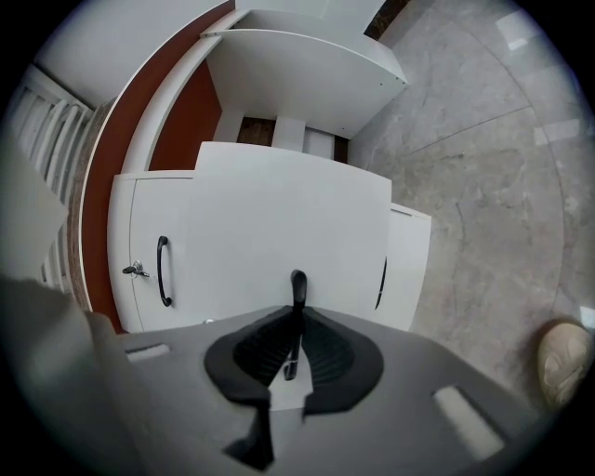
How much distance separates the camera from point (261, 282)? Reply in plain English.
From the lens, point (261, 282) is about 10.7 centimeters away.

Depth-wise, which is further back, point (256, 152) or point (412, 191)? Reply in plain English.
Seen from the camera, of point (256, 152) and point (412, 191) the further one is point (412, 191).

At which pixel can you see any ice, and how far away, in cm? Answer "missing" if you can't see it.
missing

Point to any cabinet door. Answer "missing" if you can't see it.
(171, 250)

